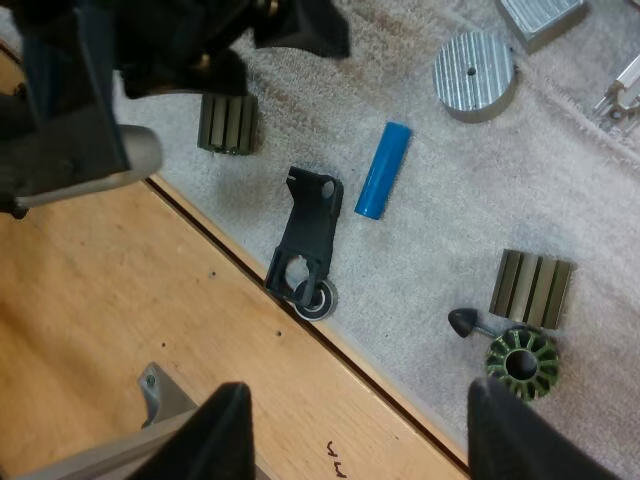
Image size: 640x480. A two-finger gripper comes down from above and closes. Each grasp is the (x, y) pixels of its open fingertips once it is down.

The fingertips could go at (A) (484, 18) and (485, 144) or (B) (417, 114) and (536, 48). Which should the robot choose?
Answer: A

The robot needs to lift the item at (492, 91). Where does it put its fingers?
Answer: [[471, 19], [478, 145]]

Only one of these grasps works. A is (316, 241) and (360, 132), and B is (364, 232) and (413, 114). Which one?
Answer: B

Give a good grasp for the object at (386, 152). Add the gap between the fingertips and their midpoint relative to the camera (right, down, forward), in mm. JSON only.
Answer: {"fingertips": [[359, 164], [411, 181]], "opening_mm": 39, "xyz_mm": [39, -53, 417]}

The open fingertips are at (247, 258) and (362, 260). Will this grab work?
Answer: Yes

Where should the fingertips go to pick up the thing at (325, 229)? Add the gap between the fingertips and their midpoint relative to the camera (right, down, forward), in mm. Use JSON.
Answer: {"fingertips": [[271, 241], [346, 245]], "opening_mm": 58, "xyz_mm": [-14, -5, 431]}

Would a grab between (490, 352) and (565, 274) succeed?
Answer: No

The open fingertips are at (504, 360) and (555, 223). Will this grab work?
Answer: No

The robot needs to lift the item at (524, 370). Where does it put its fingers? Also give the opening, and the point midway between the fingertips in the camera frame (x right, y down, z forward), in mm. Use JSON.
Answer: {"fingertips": [[472, 313], [578, 330]], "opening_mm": 62, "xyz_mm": [120, 44, 375]}

